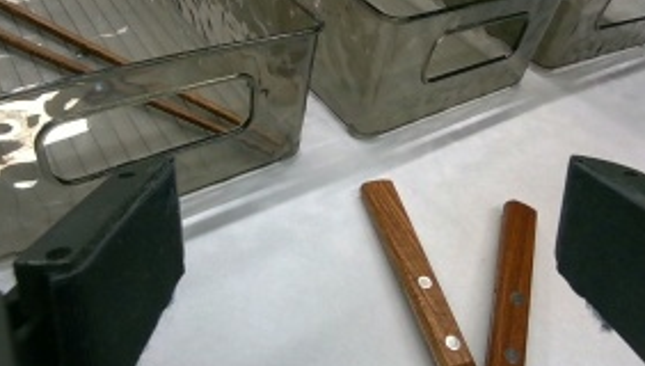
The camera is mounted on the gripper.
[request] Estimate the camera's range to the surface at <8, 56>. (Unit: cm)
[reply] 28.5 centimetres or so.
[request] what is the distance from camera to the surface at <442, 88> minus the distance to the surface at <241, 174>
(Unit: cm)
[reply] Around 3.9 centimetres deeper.
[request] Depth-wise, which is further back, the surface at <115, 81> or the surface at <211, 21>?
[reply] The farther one is the surface at <211, 21>.
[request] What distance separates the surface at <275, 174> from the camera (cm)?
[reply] Approximately 25.2 centimetres.
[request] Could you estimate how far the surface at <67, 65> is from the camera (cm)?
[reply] Close to 28.1 centimetres.
